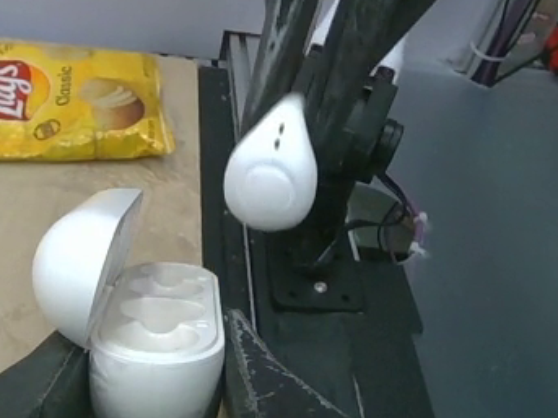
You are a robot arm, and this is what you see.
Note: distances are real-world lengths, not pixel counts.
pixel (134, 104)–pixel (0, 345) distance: 0.255 m
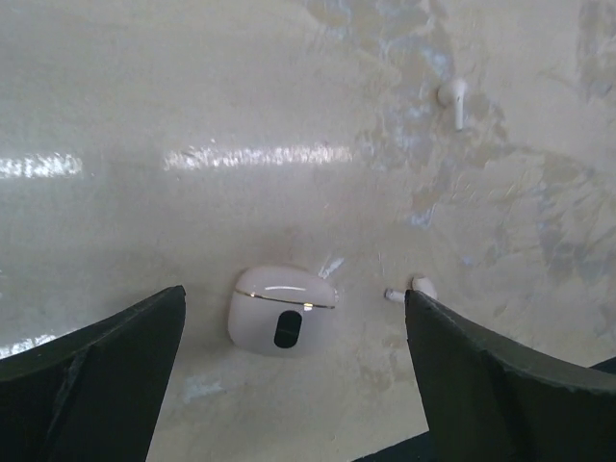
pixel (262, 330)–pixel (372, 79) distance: 0.156 m
